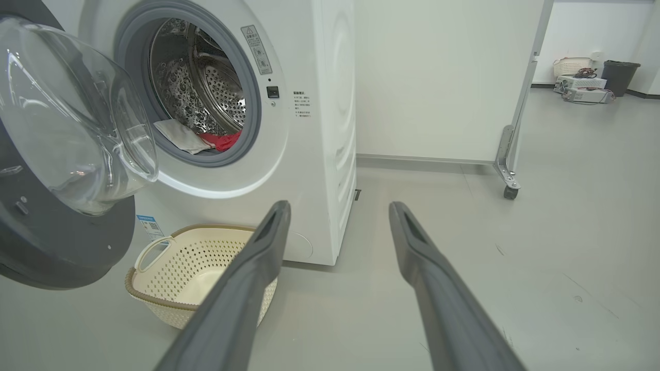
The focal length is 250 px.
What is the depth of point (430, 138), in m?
0.99
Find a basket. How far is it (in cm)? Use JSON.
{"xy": [202, 249], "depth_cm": 65.9}
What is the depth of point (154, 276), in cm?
55.8
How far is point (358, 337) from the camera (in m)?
0.50
